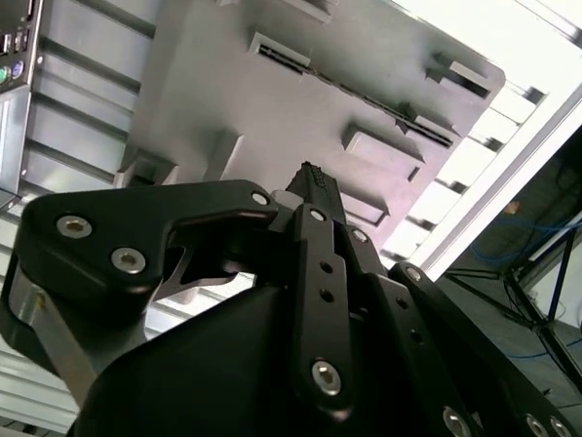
the point at (13, 76) compared to the point at (485, 267), nearer	The point at (13, 76).
deeper object, the point at (245, 202) vs the point at (52, 390)	The point at (52, 390).
the point at (261, 300) distance from viewpoint	9 cm.
